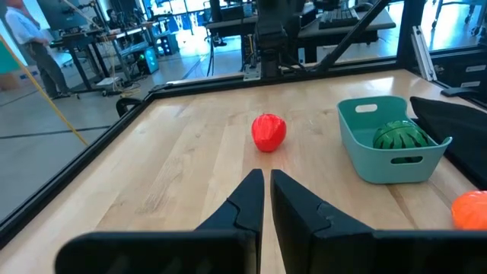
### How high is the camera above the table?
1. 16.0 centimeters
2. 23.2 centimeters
2

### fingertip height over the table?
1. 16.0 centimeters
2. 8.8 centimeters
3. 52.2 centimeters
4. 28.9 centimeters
1

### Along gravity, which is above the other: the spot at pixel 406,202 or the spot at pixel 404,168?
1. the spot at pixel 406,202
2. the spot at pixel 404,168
2

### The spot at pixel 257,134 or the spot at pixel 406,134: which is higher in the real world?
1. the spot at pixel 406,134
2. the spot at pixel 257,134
1

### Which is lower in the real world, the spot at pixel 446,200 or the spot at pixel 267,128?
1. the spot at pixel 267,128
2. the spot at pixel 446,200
2

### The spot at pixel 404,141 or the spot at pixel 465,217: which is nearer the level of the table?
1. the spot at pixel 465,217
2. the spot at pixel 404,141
1

